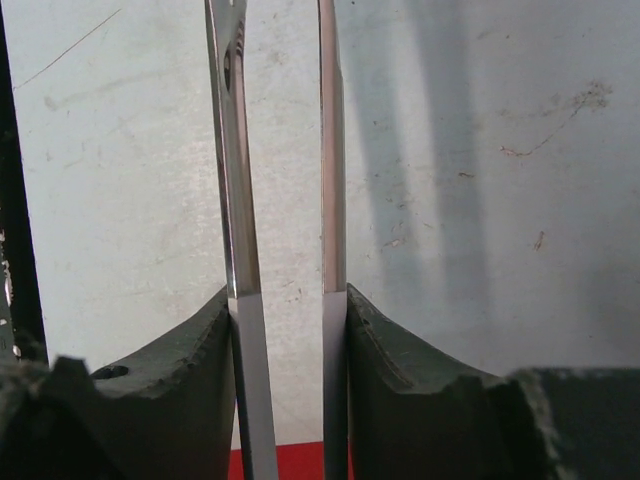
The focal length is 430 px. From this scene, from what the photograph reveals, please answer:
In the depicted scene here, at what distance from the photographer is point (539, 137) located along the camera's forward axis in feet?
0.559

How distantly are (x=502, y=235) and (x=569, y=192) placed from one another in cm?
2.8

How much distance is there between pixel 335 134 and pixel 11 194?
183 mm

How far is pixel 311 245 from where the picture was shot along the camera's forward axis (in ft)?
0.623

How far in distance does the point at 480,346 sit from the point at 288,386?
3.30 inches

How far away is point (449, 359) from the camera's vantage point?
8.5 centimetres

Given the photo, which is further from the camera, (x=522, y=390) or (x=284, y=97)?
(x=284, y=97)

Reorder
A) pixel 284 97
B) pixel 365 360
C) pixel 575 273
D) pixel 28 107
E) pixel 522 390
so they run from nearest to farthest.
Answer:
pixel 522 390 < pixel 365 360 < pixel 575 273 < pixel 284 97 < pixel 28 107

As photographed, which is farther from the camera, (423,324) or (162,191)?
(162,191)

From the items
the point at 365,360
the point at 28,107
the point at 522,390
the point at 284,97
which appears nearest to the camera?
the point at 522,390

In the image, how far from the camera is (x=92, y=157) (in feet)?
0.694

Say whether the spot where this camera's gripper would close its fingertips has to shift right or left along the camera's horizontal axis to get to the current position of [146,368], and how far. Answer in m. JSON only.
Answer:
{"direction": "left", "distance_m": 0.020}

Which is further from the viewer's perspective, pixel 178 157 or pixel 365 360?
pixel 178 157

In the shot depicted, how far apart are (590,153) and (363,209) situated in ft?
0.285

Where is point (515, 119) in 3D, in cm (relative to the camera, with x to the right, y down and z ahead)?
(7.5, -4.7, 17.2)

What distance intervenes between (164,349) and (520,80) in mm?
162

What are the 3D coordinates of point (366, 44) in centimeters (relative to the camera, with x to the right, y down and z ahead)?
(1.9, -8.2, 18.2)

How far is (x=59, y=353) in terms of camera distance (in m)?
0.220

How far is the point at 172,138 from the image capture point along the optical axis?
0.202m

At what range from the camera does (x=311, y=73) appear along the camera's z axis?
0.614ft

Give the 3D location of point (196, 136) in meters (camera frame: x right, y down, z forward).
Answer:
(-0.058, -0.049, 0.199)

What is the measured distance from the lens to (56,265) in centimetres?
21.8

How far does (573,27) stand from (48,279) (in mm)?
266

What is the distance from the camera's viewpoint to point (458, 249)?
17.8 cm

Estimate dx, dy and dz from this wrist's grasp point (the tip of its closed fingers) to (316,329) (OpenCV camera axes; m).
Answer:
(0.010, 0.021, 0.042)

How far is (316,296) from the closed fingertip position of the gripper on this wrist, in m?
0.043

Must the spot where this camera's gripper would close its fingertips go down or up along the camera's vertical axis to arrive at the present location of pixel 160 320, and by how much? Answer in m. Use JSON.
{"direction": "down", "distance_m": 0.022}
